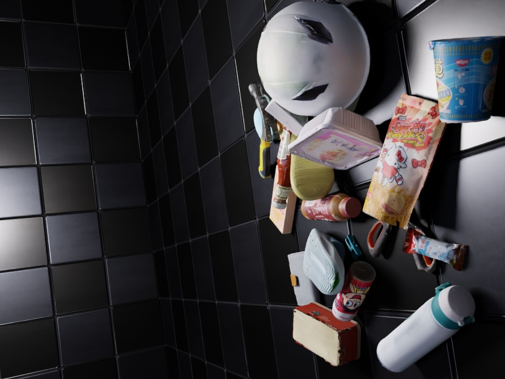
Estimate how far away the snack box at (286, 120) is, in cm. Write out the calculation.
Edges: (267, 105), (302, 127)
Physical size: about 9.0 cm
Size in pixels = sqrt((302 - 267)^2 + (127 - 105)^2) = 41 px
Focal length: about 520 px
Distance = focal length * physical size / size in pixels = 520 * 9.0 / 41 = 114.1 cm
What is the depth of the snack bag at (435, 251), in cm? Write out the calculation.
Edges: (404, 242), (464, 265)
Physical size: about 10.3 cm
Size in pixels = sqrt((464 - 404)^2 + (265 - 242)^2) = 64 px
Distance = focal length * physical size / size in pixels = 520 * 10.3 / 64 = 83.7 cm
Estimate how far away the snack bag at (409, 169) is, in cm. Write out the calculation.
Edges: (425, 98), (384, 222)
Physical size: about 21.4 cm
Size in pixels = sqrt((425 - 384)^2 + (222 - 98)^2) = 131 px
Distance = focal length * physical size / size in pixels = 520 * 21.4 / 131 = 84.9 cm
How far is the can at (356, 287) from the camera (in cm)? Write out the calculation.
Edges: (367, 262), (340, 320)
Physical size: about 12.8 cm
Size in pixels = sqrt((367 - 340)^2 + (320 - 262)^2) = 64 px
Distance = focal length * physical size / size in pixels = 520 * 12.8 / 64 = 104.0 cm
